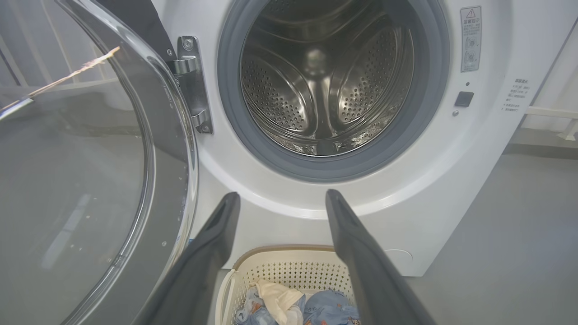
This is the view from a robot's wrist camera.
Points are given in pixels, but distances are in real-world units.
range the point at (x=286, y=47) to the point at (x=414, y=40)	33 cm
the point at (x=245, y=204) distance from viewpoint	43 cm
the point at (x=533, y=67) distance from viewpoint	27 cm
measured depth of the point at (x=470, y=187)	38 cm
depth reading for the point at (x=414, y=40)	30 cm
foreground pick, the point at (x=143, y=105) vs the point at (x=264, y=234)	the point at (x=143, y=105)
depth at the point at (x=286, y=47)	56 cm
